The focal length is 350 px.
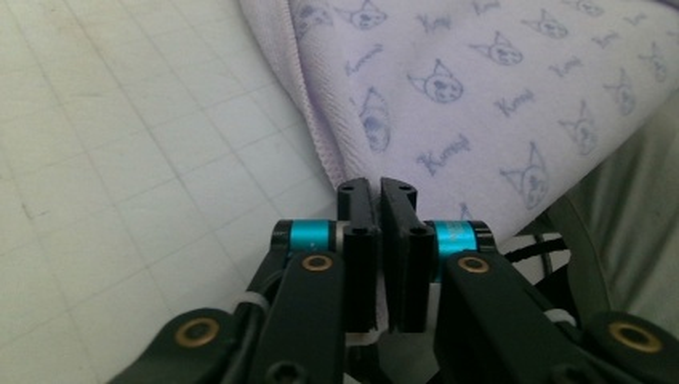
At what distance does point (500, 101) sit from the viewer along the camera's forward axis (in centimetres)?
16.4

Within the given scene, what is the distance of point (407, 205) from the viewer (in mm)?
86

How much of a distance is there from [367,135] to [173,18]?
110 mm

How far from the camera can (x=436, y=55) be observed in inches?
6.70

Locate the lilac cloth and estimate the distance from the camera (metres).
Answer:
[495,88], 0.167 metres

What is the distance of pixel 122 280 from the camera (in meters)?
0.10

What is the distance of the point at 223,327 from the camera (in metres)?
0.06

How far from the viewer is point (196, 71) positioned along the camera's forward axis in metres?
0.14

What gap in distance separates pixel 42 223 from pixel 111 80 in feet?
0.20

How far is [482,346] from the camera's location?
5.4 cm

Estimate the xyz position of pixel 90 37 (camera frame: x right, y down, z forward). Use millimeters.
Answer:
(-103, -64, 142)

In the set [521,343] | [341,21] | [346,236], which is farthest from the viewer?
[341,21]

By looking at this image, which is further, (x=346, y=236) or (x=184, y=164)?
(x=184, y=164)

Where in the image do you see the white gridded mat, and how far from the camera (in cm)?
[120, 160], 11.4 cm

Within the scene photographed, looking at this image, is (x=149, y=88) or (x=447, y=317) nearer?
(x=447, y=317)

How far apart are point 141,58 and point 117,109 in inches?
1.16

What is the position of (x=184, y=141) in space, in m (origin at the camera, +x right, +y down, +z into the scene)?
(-0.055, -0.018, 0.123)

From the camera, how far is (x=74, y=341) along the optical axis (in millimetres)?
85
